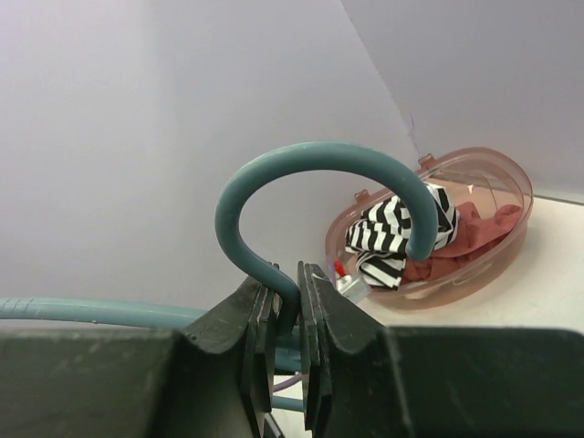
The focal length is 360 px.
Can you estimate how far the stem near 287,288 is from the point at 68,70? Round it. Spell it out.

sixty-nine centimetres

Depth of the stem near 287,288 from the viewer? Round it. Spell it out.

eleven centimetres

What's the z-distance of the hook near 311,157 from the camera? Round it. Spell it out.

eight centimetres

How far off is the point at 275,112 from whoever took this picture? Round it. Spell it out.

seventy-nine centimetres

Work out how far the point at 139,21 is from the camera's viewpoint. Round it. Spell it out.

sixty-four centimetres

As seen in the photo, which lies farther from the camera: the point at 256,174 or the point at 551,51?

the point at 551,51

